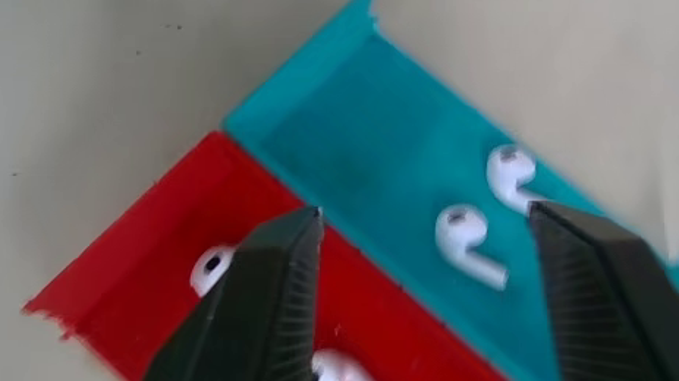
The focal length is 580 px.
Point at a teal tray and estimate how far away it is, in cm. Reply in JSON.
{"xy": [352, 125], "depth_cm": 21.3}
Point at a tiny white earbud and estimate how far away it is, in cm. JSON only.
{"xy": [459, 223], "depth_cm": 19.5}
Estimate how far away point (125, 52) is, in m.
0.214
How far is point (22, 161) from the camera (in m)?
0.197
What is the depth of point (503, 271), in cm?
19.6
